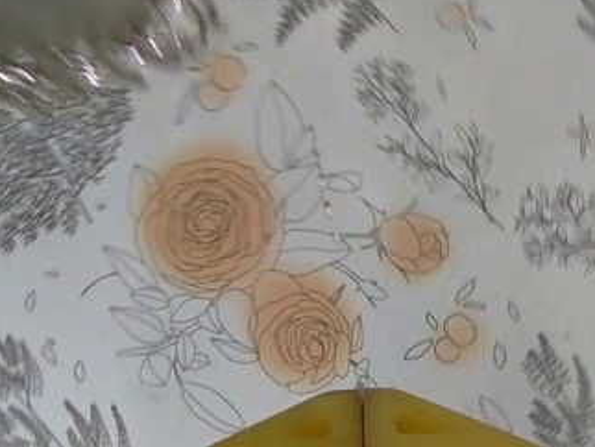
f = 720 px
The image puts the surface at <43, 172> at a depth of 0.217 m.
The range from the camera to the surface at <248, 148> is 0.207 m.
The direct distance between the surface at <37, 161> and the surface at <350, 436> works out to 0.167 m.
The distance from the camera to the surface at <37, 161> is 0.218 m.
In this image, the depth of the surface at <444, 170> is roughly 0.196 m.
